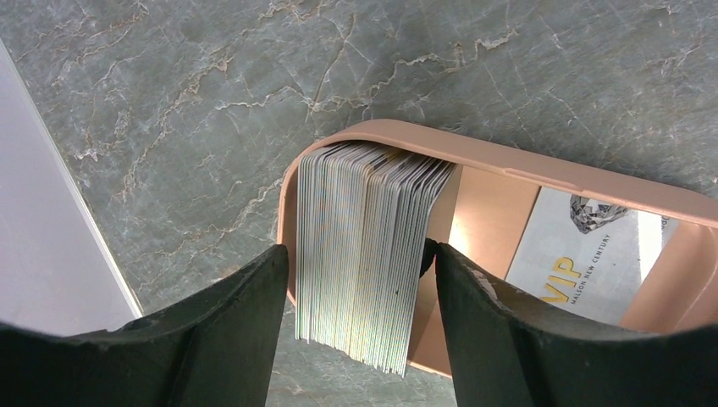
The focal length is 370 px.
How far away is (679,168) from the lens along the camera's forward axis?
0.474 feet

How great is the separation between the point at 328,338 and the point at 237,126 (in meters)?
0.122

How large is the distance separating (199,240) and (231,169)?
63 millimetres

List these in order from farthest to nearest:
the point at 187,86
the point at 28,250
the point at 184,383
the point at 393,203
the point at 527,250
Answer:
the point at 28,250 → the point at 187,86 → the point at 527,250 → the point at 393,203 → the point at 184,383

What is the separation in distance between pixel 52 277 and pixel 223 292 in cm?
30.7

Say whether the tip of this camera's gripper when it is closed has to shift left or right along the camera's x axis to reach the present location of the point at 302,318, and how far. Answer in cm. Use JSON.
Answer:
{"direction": "left", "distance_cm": 2.4}

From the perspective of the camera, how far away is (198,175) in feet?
0.722

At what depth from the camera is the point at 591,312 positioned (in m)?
0.173

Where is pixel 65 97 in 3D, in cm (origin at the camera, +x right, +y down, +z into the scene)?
(-18.9, -6.8, 22.9)

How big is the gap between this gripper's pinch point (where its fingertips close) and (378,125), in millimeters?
52

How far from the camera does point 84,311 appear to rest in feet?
1.034

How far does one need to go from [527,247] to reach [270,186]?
0.137m

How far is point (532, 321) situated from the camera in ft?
0.233

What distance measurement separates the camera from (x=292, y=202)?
140mm

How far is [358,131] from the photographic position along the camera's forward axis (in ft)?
0.453

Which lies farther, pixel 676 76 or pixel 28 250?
pixel 28 250

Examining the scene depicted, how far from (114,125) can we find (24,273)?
16.6 centimetres

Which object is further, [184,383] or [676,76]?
[676,76]

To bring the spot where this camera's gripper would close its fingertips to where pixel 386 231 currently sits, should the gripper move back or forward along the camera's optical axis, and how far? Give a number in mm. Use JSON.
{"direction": "back", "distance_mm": 25}

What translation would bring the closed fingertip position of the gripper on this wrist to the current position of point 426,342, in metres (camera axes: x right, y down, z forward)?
(0.029, 0.042, 0.011)

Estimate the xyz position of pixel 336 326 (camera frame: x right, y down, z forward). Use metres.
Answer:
(-0.011, 0.049, 0.146)

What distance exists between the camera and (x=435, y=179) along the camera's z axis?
0.124m

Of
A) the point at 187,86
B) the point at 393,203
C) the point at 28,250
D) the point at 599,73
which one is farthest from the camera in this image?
the point at 28,250

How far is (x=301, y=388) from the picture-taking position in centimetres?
26.7

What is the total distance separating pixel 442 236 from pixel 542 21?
0.092 meters

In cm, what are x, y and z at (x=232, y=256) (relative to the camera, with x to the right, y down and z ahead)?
(-8.6, 3.4, 23.8)

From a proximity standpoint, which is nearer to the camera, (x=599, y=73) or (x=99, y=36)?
(x=599, y=73)
